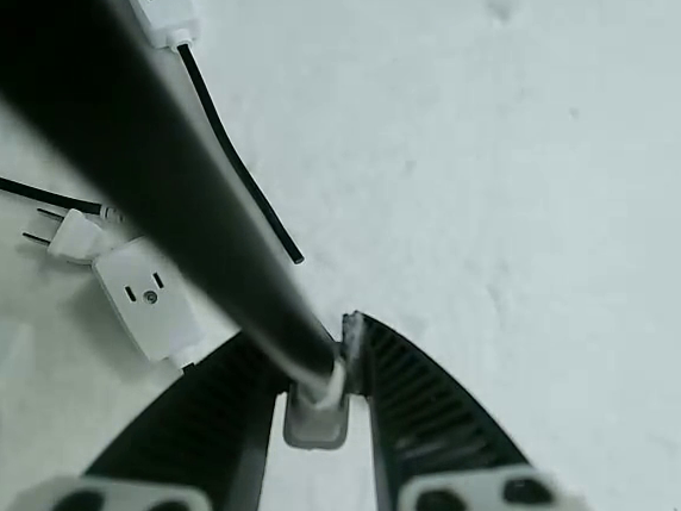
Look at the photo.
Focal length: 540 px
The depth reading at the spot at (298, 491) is 22.7 centimetres.
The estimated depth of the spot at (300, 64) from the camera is 29.7 centimetres.
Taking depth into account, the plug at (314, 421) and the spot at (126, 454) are 4.5 centimetres apart.
